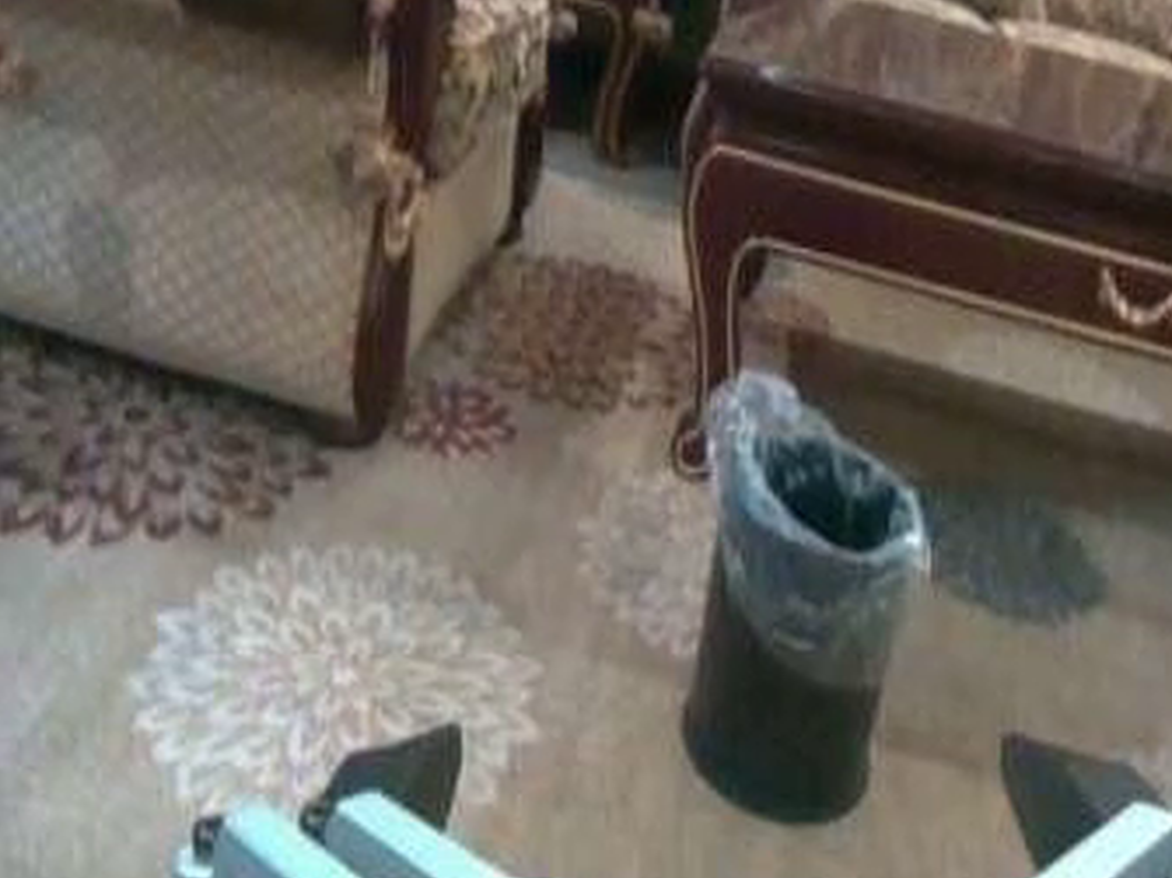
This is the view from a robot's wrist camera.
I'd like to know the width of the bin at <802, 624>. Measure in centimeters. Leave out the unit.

22

